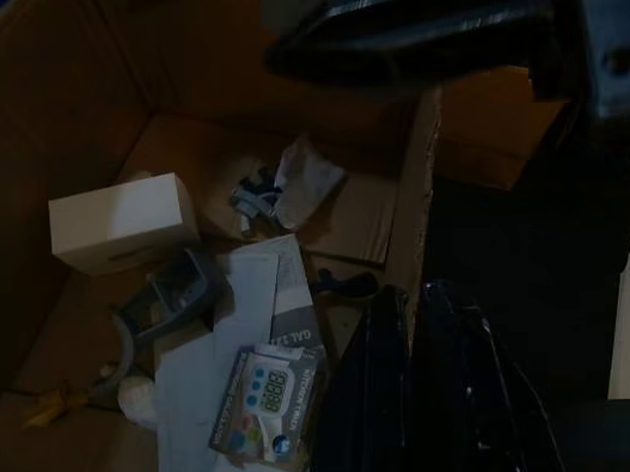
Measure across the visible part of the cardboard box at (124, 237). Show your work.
Physical size ≈ 5.6 cm
Opposite edges: (112, 186), (131, 266)
Apparent size = √((131 - 112)² + (266 - 186)²) = 82 px
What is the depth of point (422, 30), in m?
0.097
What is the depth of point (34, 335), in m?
0.327
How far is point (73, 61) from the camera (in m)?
0.324
